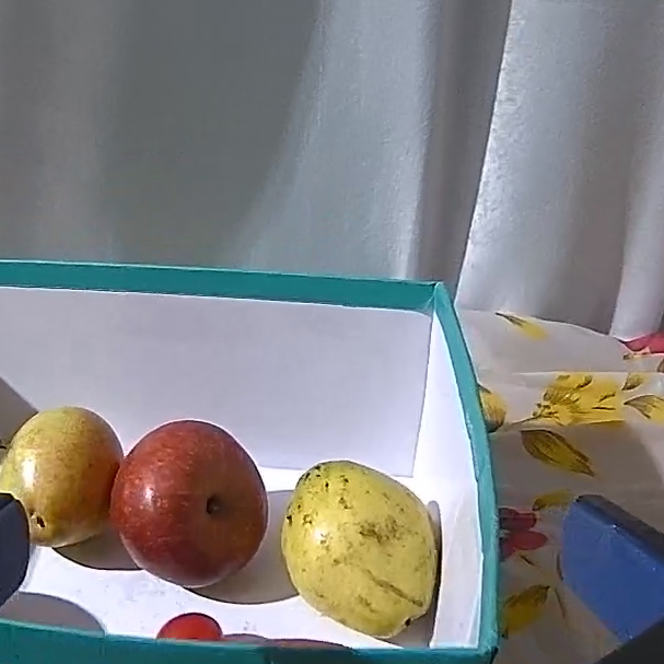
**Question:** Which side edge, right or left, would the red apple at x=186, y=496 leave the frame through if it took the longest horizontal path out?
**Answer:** right

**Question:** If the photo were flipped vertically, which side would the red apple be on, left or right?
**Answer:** left

